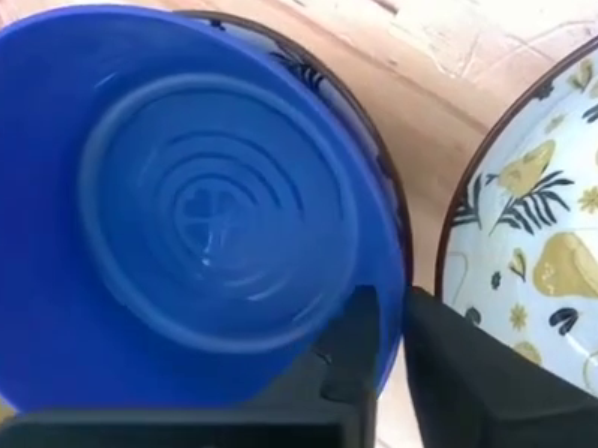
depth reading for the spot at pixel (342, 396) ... 2.4 inches
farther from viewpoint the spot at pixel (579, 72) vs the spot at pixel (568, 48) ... the spot at pixel (568, 48)
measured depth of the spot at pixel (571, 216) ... 5.1 inches
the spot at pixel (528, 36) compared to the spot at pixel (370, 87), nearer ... the spot at pixel (528, 36)
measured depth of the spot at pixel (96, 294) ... 6.1 inches
